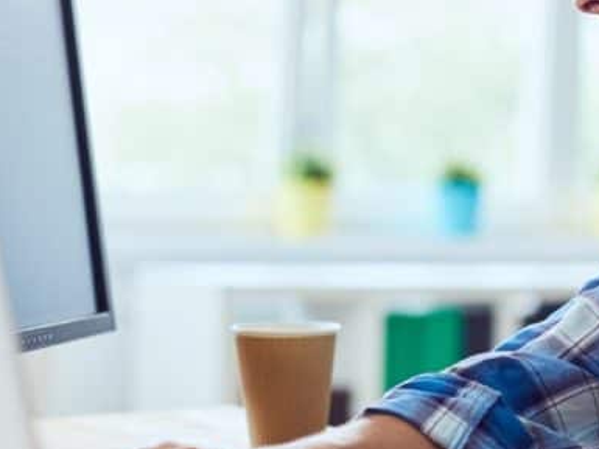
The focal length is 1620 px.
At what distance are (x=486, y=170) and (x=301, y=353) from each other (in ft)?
10.0

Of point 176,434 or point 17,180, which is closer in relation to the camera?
point 17,180

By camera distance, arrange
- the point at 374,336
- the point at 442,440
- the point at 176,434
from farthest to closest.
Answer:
the point at 374,336 → the point at 176,434 → the point at 442,440

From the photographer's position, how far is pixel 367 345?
133 inches

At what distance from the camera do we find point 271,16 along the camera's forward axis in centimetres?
401

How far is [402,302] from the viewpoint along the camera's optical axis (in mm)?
3428

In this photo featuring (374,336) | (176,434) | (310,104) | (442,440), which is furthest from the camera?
(310,104)

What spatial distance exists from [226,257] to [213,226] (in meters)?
0.13

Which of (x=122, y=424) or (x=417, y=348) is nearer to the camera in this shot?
(x=122, y=424)

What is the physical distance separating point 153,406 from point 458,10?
4.72ft

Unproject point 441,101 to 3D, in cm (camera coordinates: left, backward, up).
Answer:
(-37, -424, 32)

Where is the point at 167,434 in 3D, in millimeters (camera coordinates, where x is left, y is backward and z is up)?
(126, -1557, -201)

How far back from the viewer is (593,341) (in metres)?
1.40

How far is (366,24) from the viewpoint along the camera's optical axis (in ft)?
13.4

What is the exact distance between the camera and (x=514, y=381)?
1.32 m

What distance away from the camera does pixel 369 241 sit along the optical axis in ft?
13.0

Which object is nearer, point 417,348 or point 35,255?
point 35,255

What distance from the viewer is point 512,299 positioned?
3466 millimetres

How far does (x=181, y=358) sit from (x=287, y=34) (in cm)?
100

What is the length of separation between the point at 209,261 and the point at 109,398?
412 millimetres

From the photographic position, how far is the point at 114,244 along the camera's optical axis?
3694mm

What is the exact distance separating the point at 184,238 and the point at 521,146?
3.49ft

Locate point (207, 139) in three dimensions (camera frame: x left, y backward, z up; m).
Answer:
(0.22, -3.97, 0.21)
